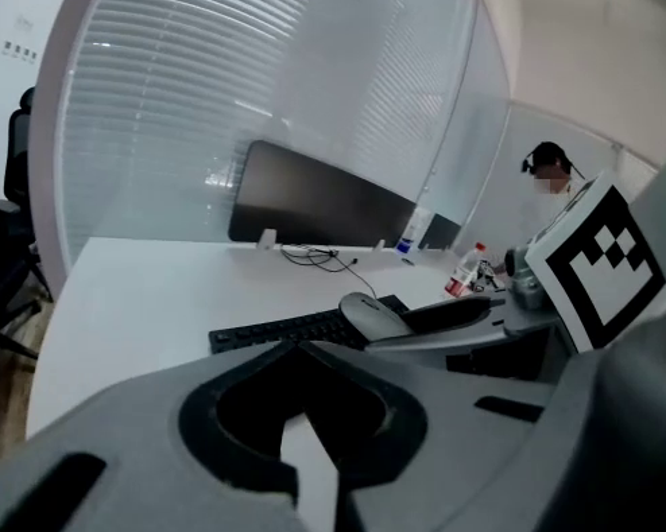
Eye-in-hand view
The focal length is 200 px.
### Could you estimate how far point [328, 245] is from the camera?
666 mm

### Estimate how far from the lens point [138, 263] is.
258 mm

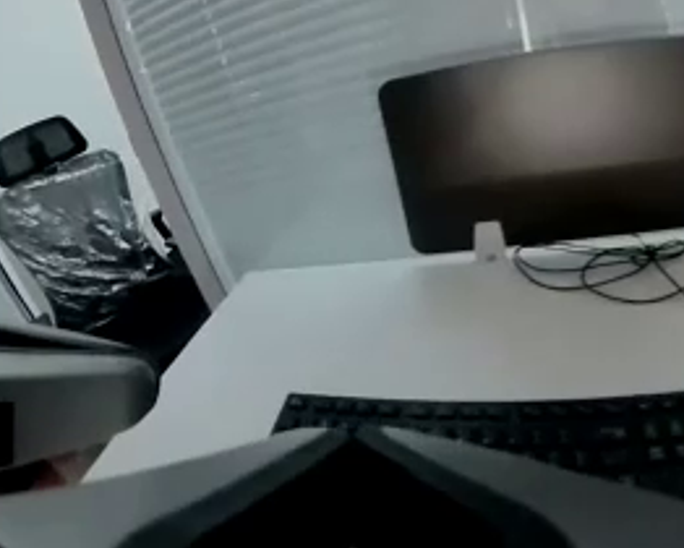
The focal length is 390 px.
### Could you estimate how far point [424, 270] is from the camera?
537 mm

### Estimate how far from the lens point [593, 377] is.
314 mm

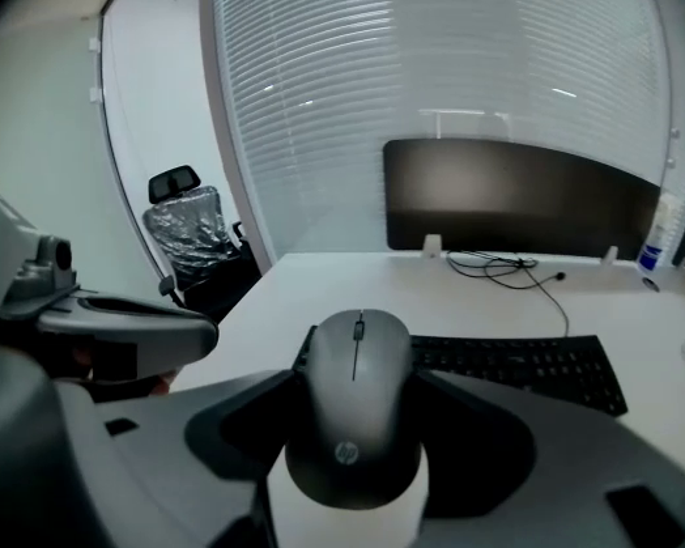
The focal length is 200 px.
### Could you estimate how far point [428, 259] is from the camera?
430 mm

### Estimate how far from the lens point [354, 412] is.
75 mm

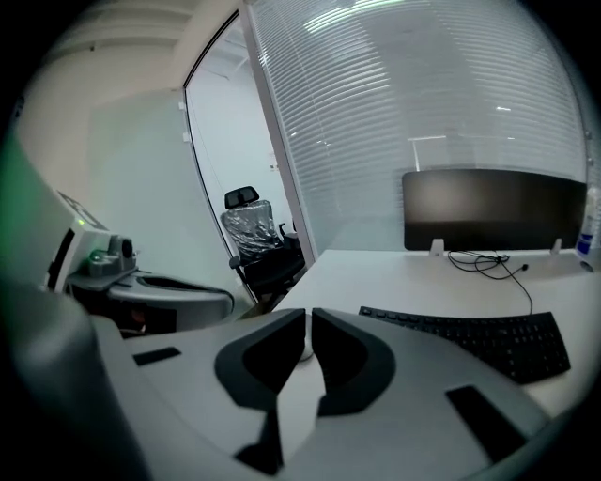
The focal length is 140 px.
### Could you estimate how far point [210, 143] is from the camera?
1250 mm

### Estimate how far from the lens point [226, 174] is.
1461 mm

